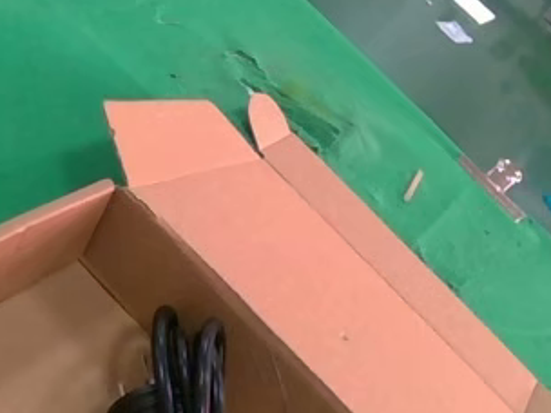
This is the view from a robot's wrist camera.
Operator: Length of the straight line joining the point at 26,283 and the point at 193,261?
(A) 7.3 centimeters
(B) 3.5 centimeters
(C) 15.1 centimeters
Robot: (A) 7.3 centimeters
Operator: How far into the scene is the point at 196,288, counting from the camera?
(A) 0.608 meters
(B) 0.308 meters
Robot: (B) 0.308 meters
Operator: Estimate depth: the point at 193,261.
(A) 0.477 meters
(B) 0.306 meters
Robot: (B) 0.306 meters
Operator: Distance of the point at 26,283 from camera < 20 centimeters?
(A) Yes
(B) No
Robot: (B) No
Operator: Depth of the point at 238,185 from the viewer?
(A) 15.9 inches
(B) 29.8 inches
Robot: (A) 15.9 inches
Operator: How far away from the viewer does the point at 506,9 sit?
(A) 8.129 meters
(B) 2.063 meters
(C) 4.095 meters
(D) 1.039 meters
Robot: (C) 4.095 meters
